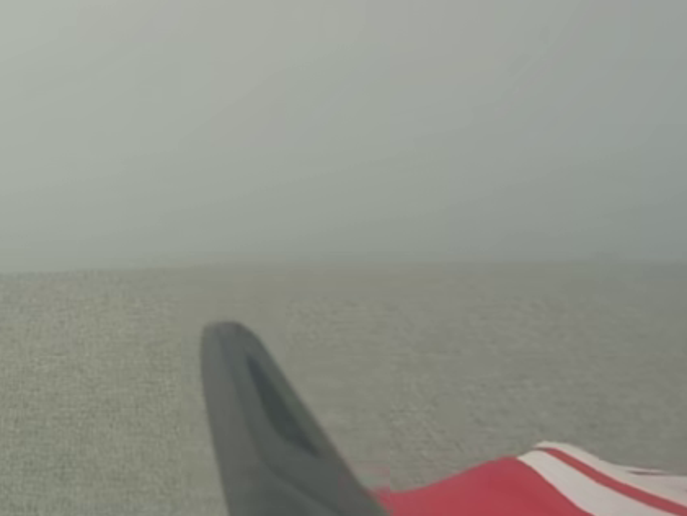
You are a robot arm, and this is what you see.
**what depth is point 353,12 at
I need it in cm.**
59.4cm

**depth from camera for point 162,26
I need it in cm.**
56.2cm

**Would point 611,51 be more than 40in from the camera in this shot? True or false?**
false

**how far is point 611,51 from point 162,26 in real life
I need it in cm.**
32.0cm

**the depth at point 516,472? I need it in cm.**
28.9cm

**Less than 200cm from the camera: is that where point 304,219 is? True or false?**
true

